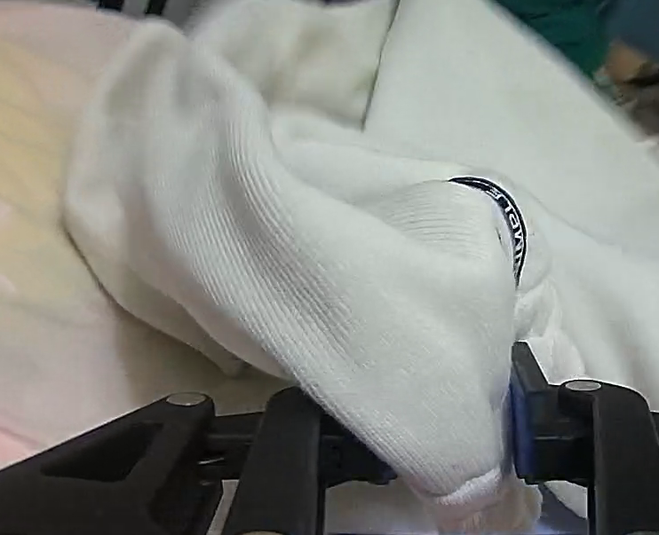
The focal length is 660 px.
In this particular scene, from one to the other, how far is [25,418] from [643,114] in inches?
56.13

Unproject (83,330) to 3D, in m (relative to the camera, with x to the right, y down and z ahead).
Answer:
(-0.115, 0.031, 0.292)

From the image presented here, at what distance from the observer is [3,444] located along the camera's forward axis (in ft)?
0.781

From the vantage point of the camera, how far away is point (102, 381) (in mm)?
275

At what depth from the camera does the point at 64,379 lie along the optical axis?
0.270 meters

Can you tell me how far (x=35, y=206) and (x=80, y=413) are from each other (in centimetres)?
12.8

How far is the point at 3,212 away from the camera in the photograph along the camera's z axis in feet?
1.055

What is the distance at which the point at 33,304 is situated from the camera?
29.1 centimetres

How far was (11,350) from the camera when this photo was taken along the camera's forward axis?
10.64 inches

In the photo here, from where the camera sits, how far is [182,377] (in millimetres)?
286

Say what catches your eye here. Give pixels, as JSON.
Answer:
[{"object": "white knit garment", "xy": [310, 201]}]

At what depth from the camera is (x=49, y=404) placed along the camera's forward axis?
0.846 ft

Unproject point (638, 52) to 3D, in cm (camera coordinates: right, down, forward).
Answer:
(85.5, -59.9, 163.6)
